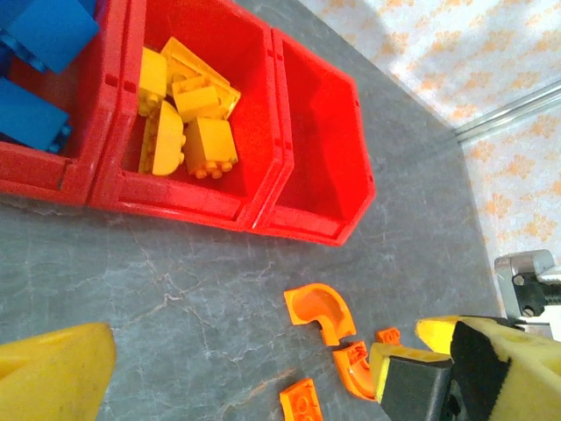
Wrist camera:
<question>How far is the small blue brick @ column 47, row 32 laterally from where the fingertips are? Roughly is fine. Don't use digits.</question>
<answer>Left by thirteen centimetres</answer>
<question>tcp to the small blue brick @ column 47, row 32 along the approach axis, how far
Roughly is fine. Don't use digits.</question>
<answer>Fourteen centimetres</answer>
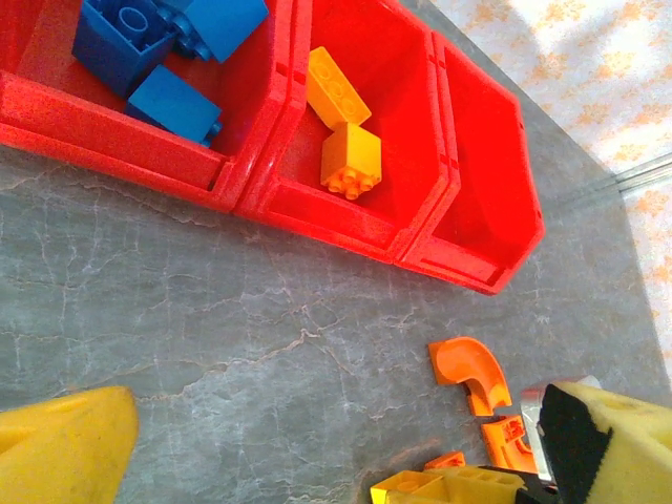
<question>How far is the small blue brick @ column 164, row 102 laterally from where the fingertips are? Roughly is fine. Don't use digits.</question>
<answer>Left by nine centimetres</answer>
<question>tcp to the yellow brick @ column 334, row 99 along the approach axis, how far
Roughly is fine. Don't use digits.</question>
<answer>Twenty-six centimetres</answer>
